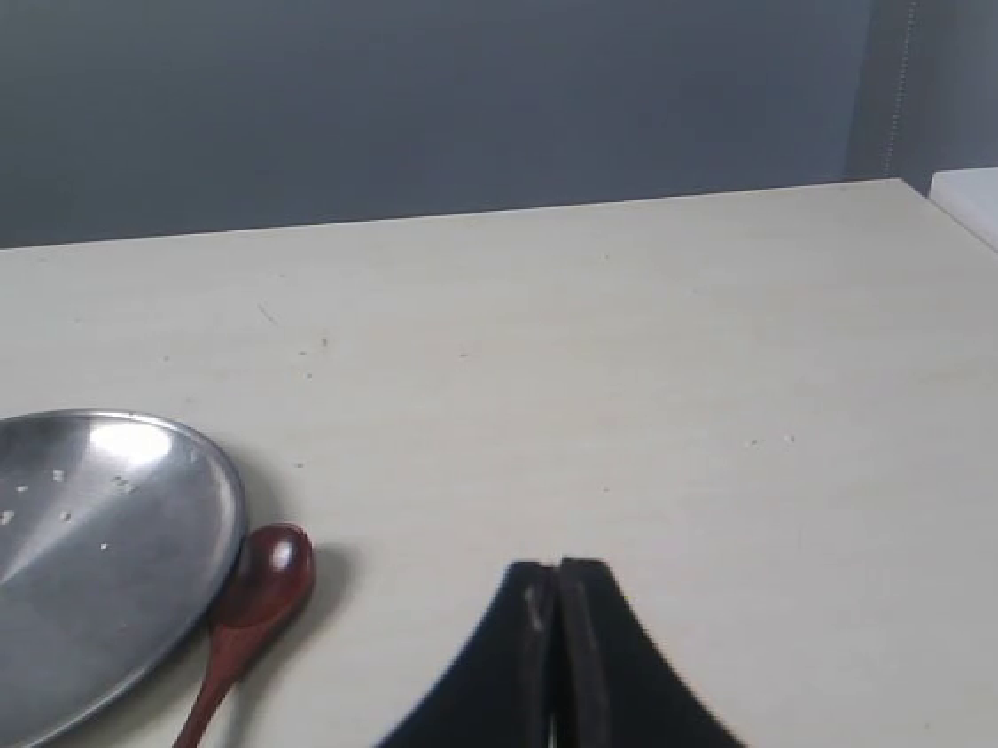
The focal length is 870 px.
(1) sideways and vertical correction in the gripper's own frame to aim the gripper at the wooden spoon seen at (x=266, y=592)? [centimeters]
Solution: left by 11.2cm, down by 11.9cm
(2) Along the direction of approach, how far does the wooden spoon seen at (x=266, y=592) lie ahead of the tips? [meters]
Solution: 0.190m
